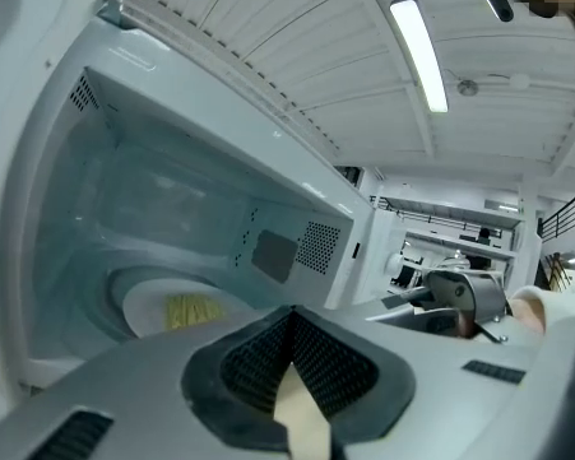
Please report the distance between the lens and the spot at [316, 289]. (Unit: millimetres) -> 251 millimetres
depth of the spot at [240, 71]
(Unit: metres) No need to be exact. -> 2.08 metres
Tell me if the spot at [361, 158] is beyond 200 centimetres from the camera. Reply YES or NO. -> YES
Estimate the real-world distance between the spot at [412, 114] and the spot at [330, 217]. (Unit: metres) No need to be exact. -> 2.71 metres
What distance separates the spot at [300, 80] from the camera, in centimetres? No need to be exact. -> 214 centimetres
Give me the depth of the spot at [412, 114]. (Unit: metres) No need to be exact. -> 1.94 metres
